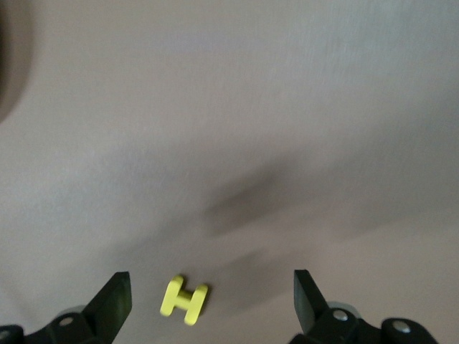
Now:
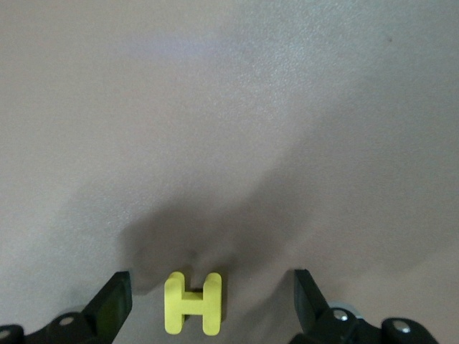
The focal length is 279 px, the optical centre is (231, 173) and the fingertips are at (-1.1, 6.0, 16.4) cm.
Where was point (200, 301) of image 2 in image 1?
[188, 301]
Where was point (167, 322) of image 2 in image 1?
[163, 306]
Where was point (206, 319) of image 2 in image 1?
[189, 313]
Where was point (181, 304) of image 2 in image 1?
[176, 299]
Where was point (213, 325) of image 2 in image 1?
[193, 318]
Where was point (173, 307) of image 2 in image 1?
[169, 298]
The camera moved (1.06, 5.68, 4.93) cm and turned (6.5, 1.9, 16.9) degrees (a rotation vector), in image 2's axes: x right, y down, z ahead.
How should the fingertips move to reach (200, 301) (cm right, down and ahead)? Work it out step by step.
Same point in image 1: (188, 301)
Lens distortion: small
With the camera's turn undone = (188, 301) rotated by (-6.5, -1.9, -16.9) degrees = (222, 351)
Disparity in y = 351 − 301 = 50 px
Pixels from centre = 351 − 173 = 178 px
Depth = (focal length × move down − pixels from centre × move ahead) ÷ disparity = (279 × 5.68 − 178 × 4.93) ÷ 50 = (1584.72 − 877.54) ÷ 50 = 707.18 ÷ 50 = 14.1 cm
Right of the camera = (x − centre x) × depth ÷ focal length = (200 − 231) × 14.1 ÷ 279 = -1.6 cm
Down from the camera = (y − centre y) × depth ÷ focal length = (301 − 173) × 14.1 ÷ 279 = 6.5 cm
From the fingertips = (right, down, depth) − fingertips = (-1.6, 6.5, 14.1) − (-1.1, 6.0, 16.4) = (-0.5, 0.5, -2.3) cm
Would the fingertips close on that exact spot? yes
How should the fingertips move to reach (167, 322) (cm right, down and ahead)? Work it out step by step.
Same point in image 1: (163, 306)
Lens distortion: small
With the camera's turn undone = (163, 306) rotated by (-6.5, -1.9, -16.9) degrees = (198, 365)
Disparity in y = 365 − 322 = 43 px
Pixels from centre = 365 − 173 = 192 px
Depth = (focal length × move down − pixels from centre × move ahead) ÷ disparity = (279 × 5.68 − 192 × 4.93) ÷ 43 = (1584.72 − 946.56) ÷ 43 = 638.16 ÷ 43 = 14.8 cm
Right of the camera ≈ -3.4 cm
Down from the camera ≈ 8.1 cm
From the fingertips = (right, down, depth) − fingertips = (-3.4, 8.1, 14.8) − (-1.1, 6.0, 16.4) = (-2.3, 2.1, -1.6) cm
Would the fingertips close on that exact spot? maybe
